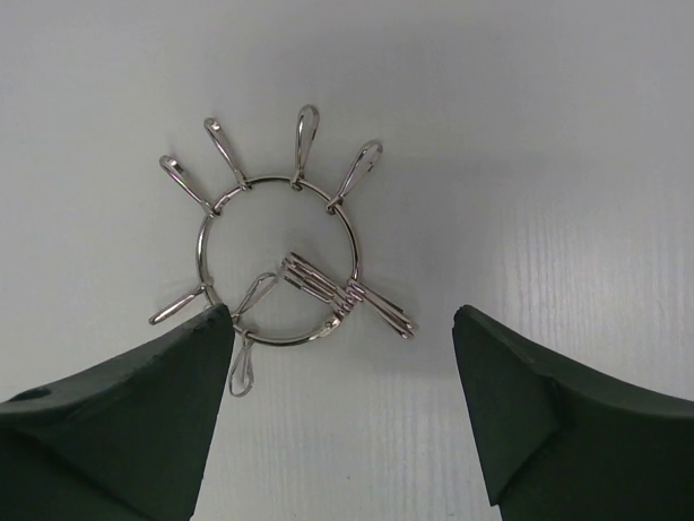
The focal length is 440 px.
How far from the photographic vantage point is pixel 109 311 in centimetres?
24.0

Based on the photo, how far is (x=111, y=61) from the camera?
8.78 inches

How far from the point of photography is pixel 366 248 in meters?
0.21

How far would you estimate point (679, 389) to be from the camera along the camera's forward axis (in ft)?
0.62

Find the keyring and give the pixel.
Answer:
(323,285)

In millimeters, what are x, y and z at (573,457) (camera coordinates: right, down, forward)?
(37, 32, 71)

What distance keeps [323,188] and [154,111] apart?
97mm

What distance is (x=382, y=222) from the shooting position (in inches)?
8.08

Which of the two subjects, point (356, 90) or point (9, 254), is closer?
point (356, 90)

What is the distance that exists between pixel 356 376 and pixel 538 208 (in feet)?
0.38

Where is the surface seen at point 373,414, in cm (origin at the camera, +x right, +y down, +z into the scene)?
(1.3, 7.6, 21.7)

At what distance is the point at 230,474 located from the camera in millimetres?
237

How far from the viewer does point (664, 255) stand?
0.18m

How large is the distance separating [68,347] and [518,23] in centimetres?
28.3

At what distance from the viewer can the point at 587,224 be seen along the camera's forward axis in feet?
0.62

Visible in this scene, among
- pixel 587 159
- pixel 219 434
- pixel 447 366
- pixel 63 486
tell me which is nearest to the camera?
pixel 63 486

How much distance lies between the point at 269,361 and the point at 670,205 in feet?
0.64

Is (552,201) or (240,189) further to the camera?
(240,189)
